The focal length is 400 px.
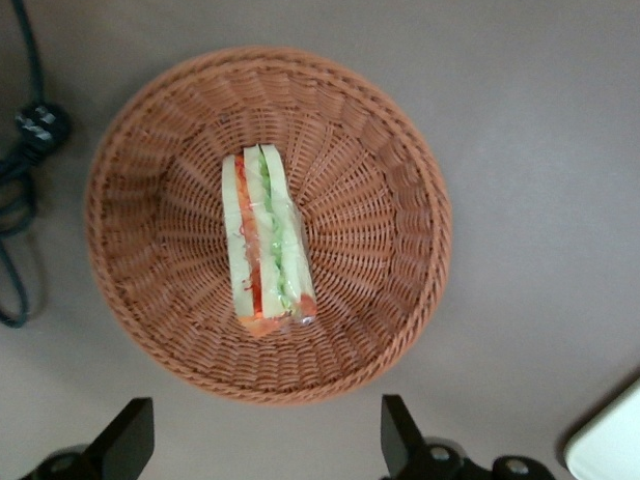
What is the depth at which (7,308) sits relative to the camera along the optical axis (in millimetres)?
407

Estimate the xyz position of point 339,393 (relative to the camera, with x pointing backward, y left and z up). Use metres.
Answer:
(-0.344, -0.017, -0.132)

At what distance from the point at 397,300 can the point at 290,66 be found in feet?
0.676

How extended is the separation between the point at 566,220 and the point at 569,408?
0.198 metres

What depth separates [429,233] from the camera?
0.318 meters

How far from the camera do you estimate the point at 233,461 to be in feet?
1.445

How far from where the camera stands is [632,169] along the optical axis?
34.0 cm

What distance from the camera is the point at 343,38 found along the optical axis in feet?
1.073

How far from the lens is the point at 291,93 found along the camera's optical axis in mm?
321

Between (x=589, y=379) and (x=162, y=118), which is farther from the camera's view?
(x=589, y=379)

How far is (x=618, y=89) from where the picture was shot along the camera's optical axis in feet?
1.066

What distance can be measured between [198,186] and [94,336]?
0.199 meters

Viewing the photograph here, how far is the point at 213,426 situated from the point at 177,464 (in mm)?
69

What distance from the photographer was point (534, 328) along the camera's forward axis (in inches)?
15.00

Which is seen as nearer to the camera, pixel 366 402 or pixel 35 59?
pixel 35 59

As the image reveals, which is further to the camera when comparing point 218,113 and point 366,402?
point 366,402

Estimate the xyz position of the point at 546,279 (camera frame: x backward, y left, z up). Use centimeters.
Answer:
(-36.8, -21.0, -3.7)
